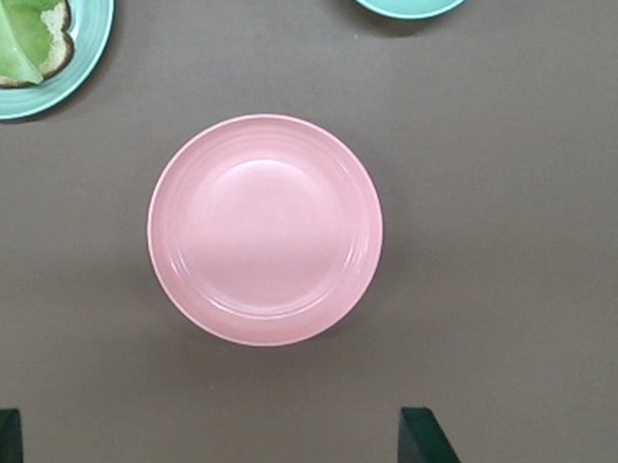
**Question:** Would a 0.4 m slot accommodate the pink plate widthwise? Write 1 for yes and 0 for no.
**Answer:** 1

